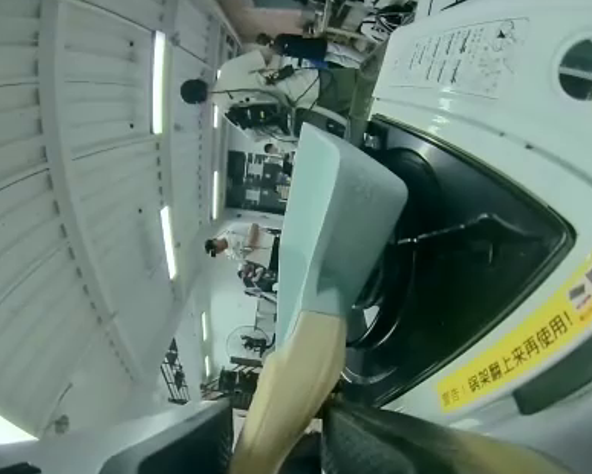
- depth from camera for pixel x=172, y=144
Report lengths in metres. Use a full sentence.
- The distance between the camera and pixel x=172, y=144 comes out to 3.54 meters.
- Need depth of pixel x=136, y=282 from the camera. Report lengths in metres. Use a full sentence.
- From the lens, pixel x=136, y=282 is about 3.12 meters away.
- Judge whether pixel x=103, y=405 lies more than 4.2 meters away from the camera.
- no
